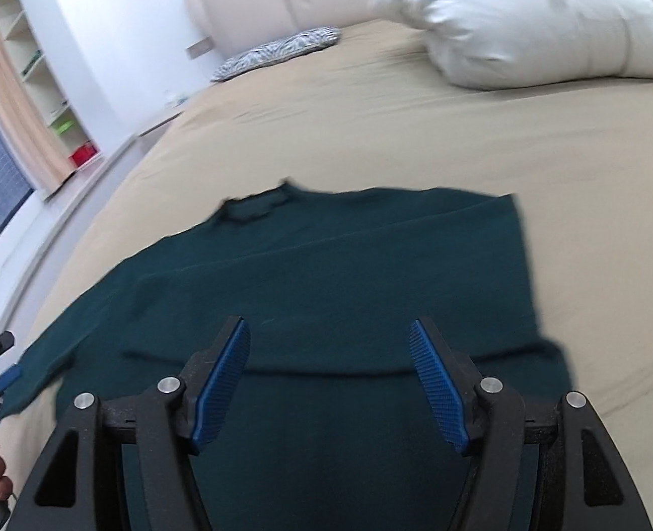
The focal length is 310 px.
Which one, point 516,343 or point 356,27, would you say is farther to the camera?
point 356,27

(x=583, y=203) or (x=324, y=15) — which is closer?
(x=583, y=203)

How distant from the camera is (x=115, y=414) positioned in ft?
0.221

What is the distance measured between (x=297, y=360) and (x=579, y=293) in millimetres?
255

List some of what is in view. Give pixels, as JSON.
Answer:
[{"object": "green sweater", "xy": [338, 273]}]

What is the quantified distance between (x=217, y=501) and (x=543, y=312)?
0.306 meters

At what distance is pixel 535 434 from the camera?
64 millimetres

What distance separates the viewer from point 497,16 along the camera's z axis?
331 millimetres

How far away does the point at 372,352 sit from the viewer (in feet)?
0.765

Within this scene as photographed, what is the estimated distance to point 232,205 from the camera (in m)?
0.437

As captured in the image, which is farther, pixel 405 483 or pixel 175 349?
pixel 175 349

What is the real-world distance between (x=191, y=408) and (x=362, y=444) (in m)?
0.158

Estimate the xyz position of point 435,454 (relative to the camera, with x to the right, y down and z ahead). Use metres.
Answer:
(0.070, 0.125, 0.170)

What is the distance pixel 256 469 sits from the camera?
0.197 meters

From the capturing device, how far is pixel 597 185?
0.272 metres

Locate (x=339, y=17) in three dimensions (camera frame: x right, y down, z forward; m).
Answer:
(0.054, -1.162, 1.141)

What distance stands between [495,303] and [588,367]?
10.2 centimetres

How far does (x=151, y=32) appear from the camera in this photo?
131.1cm
